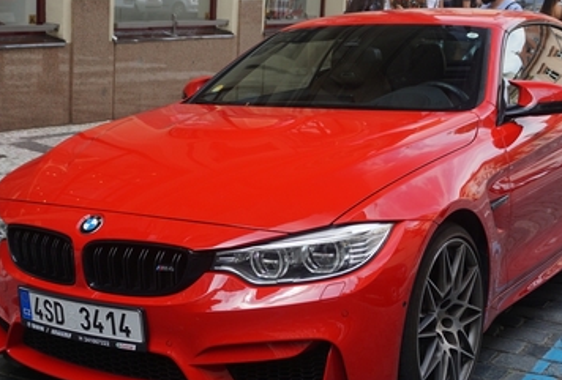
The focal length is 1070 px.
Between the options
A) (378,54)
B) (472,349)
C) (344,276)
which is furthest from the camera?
(378,54)

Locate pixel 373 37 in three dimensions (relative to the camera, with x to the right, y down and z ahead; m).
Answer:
(0.46, -0.76, 5.28)

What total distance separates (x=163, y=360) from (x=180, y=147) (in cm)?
100

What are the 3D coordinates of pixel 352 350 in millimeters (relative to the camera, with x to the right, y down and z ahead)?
(237, 531, 3536)

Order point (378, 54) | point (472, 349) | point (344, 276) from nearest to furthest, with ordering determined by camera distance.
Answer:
point (344, 276) < point (472, 349) < point (378, 54)

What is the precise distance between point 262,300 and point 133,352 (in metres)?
0.52

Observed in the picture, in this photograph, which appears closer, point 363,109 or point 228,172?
point 228,172

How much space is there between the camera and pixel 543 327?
5.23 metres

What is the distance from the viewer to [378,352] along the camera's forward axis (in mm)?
3616

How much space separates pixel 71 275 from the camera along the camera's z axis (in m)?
3.75

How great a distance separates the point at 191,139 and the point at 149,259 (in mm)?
942

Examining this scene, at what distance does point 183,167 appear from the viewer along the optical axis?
4025 mm

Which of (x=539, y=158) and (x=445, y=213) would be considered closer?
(x=445, y=213)

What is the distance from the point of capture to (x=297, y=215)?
11.8 feet

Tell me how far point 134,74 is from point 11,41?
1686 millimetres

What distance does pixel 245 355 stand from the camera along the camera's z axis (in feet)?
11.5

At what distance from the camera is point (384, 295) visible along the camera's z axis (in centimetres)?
358

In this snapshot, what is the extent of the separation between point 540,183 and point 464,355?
1049 mm

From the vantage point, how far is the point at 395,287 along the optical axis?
3611mm

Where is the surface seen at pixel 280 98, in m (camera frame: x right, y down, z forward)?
(0.00, -0.44, 5.07)

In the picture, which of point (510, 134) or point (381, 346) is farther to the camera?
point (510, 134)

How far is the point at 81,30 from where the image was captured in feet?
34.0

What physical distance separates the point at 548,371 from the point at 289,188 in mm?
1605
